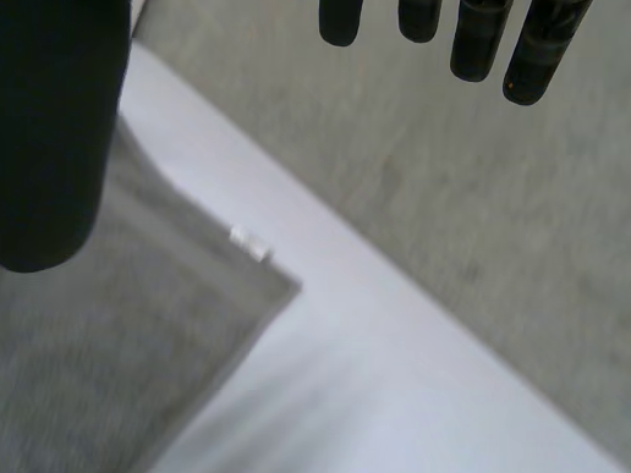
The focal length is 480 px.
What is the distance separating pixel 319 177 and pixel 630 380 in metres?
0.514

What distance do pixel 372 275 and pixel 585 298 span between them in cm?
27.8

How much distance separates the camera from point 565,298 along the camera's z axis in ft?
2.068

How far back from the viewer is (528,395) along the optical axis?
65.1 cm

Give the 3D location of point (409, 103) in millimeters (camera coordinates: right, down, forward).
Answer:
(137, -195, 693)

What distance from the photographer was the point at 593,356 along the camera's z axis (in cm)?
62.4

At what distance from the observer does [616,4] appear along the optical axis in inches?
21.44

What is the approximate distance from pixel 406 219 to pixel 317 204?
0.146 m

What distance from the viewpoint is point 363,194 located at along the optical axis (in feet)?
2.475

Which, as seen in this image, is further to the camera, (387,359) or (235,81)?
(235,81)

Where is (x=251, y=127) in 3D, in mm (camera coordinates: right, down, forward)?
(-113, -192, 842)

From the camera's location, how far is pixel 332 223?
75.4cm

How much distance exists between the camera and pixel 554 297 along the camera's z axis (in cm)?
63.7

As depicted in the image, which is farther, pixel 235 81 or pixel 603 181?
pixel 235 81

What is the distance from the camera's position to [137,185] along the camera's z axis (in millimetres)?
531

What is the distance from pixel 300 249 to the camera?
2.149 feet

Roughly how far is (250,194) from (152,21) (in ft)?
1.574

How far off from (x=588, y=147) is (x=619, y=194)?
2.70 inches

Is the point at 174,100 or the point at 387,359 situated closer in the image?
the point at 387,359

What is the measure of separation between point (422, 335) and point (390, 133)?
0.295 meters

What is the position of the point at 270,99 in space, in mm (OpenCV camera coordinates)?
(-76, -234, 813)
